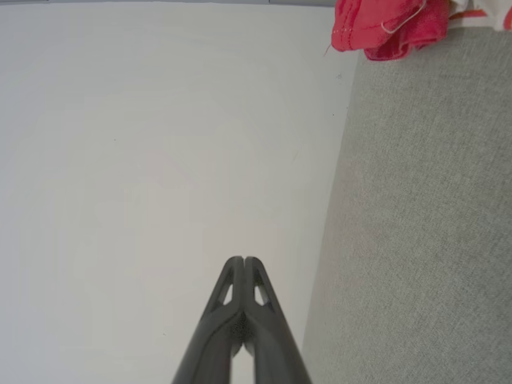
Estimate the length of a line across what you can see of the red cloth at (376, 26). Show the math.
Physical size ≈ 6.4 cm
Opposite edges: (334, 26), (447, 26)
Apparent size = 447 - 334 = 113 px
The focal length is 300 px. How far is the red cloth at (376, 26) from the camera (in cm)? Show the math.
Distance from the camera = focal length · physical size / apparent size = 300 · 6.4 / 113 = 17.0 cm
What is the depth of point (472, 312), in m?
0.159
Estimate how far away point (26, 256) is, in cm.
61.6
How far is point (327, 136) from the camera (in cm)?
56.6
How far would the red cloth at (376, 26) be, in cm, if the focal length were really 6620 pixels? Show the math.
Distance from the camera = focal length · physical size / apparent size = 6620 · 6.4 / 113 = 374.9 cm
